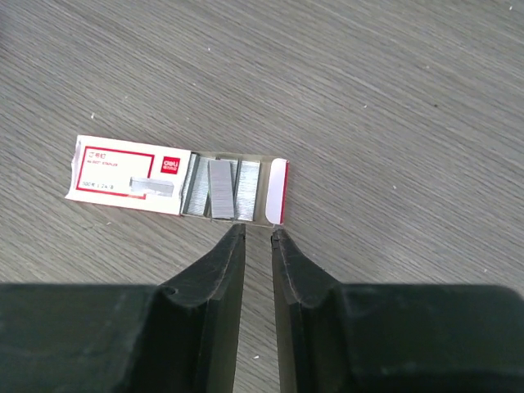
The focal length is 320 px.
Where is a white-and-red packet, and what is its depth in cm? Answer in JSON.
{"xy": [123, 173], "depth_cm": 18.3}
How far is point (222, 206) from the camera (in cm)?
18.6
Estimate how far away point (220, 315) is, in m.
0.073
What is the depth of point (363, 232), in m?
0.188
